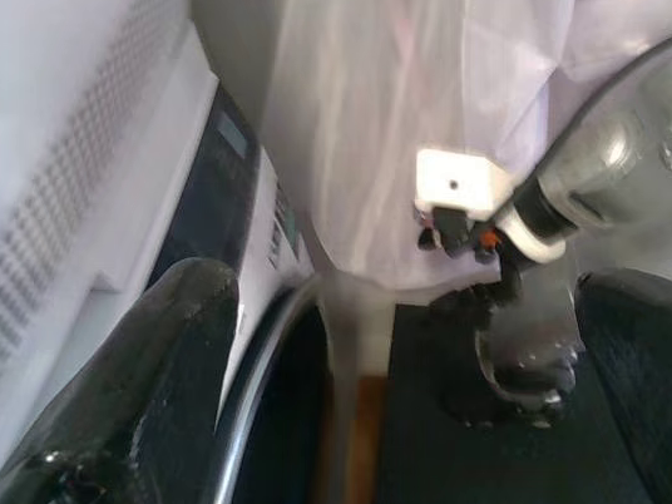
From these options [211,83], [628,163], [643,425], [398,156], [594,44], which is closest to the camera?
[643,425]

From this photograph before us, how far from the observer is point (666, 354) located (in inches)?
2.89

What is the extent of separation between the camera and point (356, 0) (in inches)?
15.95

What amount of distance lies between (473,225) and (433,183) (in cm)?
3.3

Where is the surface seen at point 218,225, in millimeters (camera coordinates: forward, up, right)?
(414, 22, -94)

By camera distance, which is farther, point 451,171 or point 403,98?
point 403,98

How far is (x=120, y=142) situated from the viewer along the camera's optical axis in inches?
11.28

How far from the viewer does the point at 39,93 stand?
0.21 m

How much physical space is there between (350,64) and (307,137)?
107 mm

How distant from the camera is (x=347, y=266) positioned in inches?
28.42

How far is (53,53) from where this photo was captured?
215mm

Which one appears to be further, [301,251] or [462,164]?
[301,251]

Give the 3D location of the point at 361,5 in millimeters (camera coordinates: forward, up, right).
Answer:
(407, 201, 21)

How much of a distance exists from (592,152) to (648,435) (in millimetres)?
196

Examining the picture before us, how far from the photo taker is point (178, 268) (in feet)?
0.30

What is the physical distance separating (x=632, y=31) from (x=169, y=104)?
0.33 metres

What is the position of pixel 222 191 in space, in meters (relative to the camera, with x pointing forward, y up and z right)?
(0.429, 0.051, -0.095)

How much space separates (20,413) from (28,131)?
0.402 feet

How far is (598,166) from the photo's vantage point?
9.40 inches

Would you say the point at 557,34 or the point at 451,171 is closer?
the point at 451,171

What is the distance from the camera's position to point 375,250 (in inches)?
26.23

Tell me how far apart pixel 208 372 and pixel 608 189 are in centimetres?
22.6

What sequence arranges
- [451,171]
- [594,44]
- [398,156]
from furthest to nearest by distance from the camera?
[398,156] > [594,44] > [451,171]
